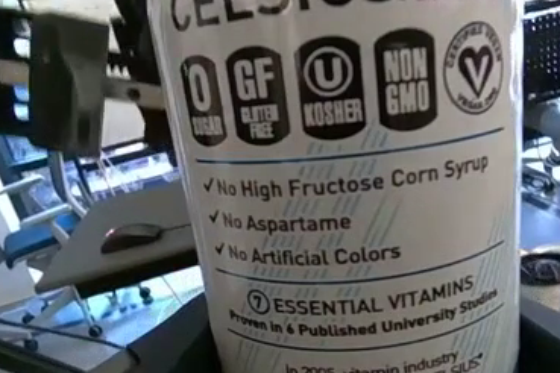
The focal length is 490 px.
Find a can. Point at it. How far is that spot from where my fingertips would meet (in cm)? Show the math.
Where the fingertips would meet: pixel (375, 304), depth ≈ 10.9 cm
Can: pixel (340, 52), depth ≈ 5.9 cm
Ahead = object depth - fingertip depth = 5.9 - 10.9 = -5.0 cm
Right of the fingertips ≈ -0.9 cm
Down from the fingertips ≈ -3.9 cm
Total distance = √(ahead² + right² + down²) = √((-5.0)² + (-0.9)² + (-3.9)²) = 6.4 cm
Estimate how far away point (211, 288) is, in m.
0.078
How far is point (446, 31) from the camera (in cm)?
6.0
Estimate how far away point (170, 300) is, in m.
2.863
